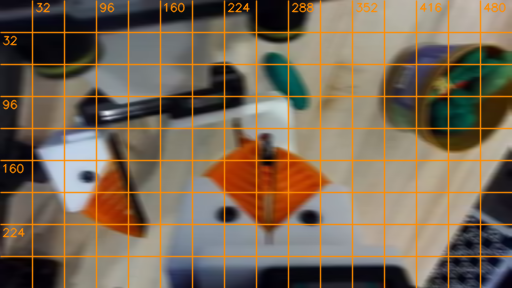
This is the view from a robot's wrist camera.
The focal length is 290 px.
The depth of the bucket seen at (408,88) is 38.4cm.
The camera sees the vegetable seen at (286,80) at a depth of 36.9cm.
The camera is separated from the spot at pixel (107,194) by 21.7cm.
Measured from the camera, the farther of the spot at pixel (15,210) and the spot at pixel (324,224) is the spot at pixel (15,210).
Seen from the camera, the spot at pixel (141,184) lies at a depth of 40.5cm.
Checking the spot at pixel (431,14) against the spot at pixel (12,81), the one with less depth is the spot at pixel (12,81).
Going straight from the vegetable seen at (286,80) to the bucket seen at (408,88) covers 16.3cm.
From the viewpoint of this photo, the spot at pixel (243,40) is 36.8cm away.
